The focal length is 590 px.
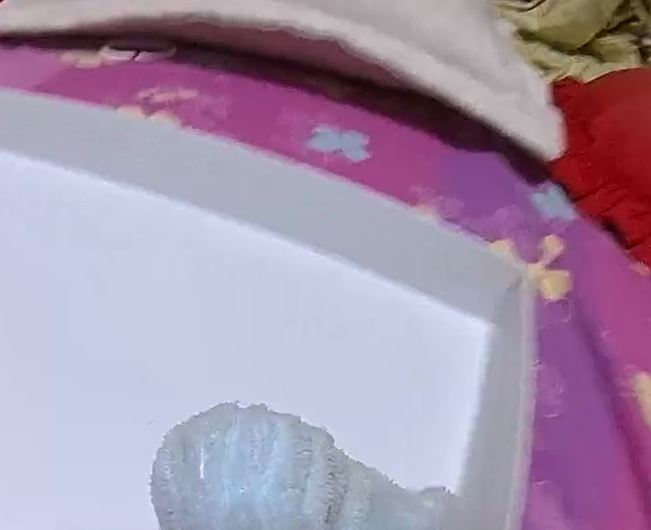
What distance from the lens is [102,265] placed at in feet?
0.708

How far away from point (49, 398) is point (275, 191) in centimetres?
12.6

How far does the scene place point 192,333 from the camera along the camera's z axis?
0.655ft

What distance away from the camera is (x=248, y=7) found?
0.354 metres

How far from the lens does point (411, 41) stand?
1.164ft

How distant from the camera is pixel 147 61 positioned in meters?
0.386

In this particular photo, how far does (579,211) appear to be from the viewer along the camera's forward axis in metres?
0.360

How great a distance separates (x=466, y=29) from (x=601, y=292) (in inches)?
7.41

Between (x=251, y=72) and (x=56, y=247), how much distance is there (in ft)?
0.750

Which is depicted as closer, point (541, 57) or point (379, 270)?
point (379, 270)

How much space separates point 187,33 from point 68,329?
0.881ft

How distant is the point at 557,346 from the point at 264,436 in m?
0.176

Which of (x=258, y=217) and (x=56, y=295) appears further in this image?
(x=258, y=217)

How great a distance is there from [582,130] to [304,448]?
38.4cm

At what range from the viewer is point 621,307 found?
0.956 ft

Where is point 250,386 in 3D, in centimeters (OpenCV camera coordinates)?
(-2.4, 4.0, 18.8)

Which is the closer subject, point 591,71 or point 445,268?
point 445,268

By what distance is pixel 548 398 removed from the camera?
22.1 centimetres

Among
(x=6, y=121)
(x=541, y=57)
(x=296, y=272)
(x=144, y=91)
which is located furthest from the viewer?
(x=541, y=57)

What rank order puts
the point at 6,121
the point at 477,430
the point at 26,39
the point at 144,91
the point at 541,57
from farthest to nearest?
the point at 541,57, the point at 26,39, the point at 144,91, the point at 6,121, the point at 477,430

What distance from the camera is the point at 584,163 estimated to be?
38.3cm

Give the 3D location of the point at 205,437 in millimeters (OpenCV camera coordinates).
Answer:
(-25, 35, 115)

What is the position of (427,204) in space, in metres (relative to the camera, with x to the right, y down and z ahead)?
(0.054, -0.034, 0.310)
